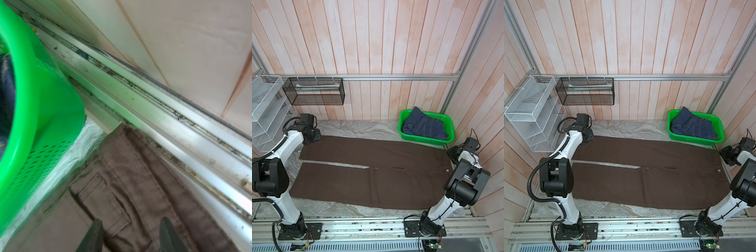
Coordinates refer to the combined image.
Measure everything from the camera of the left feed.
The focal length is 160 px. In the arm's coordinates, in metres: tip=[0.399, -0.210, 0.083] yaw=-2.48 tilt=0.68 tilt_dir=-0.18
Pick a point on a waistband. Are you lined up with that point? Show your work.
Waistband: pixel (134, 158)
Going straight down, the gripper lands at: (159, 195)
Gap right in the image ≈ -0.025 m
Gap up in the image ≈ 0.032 m
Image right, in the arm's axes = (cos(yaw), sin(yaw)) = (cos(-2.48), sin(-2.48)) = (-0.789, -0.614)
Image up, in the arm's axes = (-sin(yaw), cos(yaw)) = (0.614, -0.789)
Move = gap right × image right + gap up × image up = -0.025 × (-0.789, -0.614) + 0.032 × (0.614, -0.789) = (0.039, -0.010) m
Goal = tip + move = (0.399, -0.210) + (0.039, -0.010) = (0.438, -0.220) m
Length of the move = √(0.039² + (-0.010)²) = 0.040 m
Lined up (within 0.02 m)? 0.040 ≥ 0.02, so no
